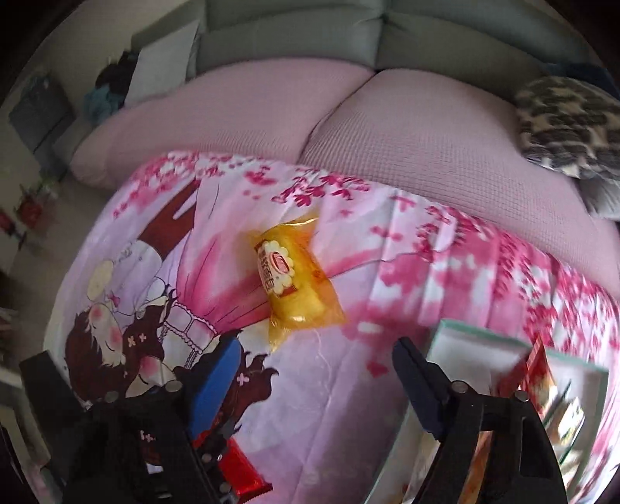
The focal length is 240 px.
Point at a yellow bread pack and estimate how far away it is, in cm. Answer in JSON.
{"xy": [302, 296], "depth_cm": 16.6}
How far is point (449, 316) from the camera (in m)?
0.184
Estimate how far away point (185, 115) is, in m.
0.433
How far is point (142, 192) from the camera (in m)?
0.296
